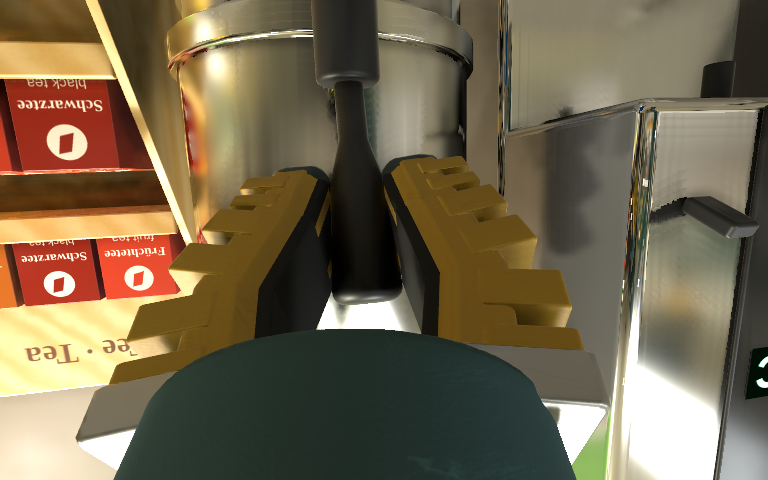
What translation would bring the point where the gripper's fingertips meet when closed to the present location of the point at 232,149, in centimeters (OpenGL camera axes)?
(-6.7, 3.9, -6.5)

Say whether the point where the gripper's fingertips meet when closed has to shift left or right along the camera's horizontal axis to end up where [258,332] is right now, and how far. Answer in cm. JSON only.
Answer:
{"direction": "left", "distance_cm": 1.7}

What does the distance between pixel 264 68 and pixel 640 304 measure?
0.213 m

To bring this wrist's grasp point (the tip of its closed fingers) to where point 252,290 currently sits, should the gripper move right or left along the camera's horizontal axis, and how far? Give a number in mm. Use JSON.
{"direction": "left", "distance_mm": 21}

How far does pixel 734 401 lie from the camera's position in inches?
8.11

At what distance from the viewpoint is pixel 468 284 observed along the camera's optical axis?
0.073 meters

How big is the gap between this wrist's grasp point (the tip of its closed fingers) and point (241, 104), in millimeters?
101

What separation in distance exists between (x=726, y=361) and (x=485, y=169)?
0.673 ft

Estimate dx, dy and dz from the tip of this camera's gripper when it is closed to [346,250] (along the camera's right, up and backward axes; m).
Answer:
(-0.003, -0.008, 0.011)

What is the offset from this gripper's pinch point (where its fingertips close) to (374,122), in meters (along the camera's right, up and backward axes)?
(0.003, 0.050, -0.060)

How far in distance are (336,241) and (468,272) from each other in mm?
47

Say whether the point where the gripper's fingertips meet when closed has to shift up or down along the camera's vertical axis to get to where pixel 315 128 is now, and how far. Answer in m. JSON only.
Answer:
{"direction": "up", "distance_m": 0.046}

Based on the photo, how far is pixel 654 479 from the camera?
20.9cm

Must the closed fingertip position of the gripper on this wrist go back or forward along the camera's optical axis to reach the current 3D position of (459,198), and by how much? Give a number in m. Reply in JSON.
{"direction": "back", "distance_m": 0.025}

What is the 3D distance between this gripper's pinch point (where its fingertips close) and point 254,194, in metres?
0.033

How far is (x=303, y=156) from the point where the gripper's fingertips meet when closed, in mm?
73

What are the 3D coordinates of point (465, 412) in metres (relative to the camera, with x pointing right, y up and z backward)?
(0.009, -0.019, -0.042)

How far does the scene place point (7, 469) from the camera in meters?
0.521

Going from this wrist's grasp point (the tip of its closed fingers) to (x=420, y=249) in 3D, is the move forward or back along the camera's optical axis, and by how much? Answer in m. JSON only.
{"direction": "back", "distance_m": 0.033}

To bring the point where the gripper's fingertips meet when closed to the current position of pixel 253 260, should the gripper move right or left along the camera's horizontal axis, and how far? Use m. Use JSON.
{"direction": "left", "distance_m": 0.022}
